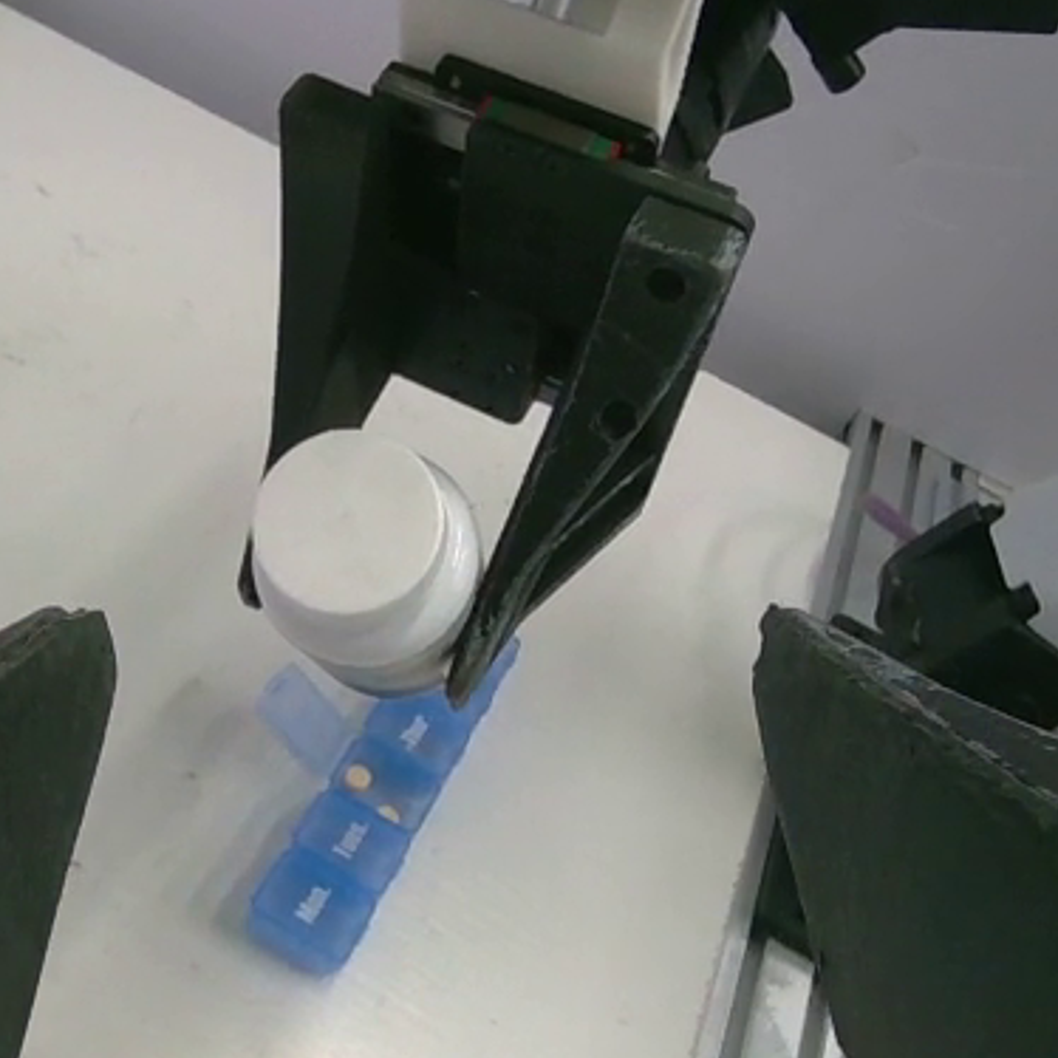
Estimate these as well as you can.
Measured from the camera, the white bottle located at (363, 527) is 22.1 centimeters away.
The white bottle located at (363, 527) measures 5.0 centimeters across.
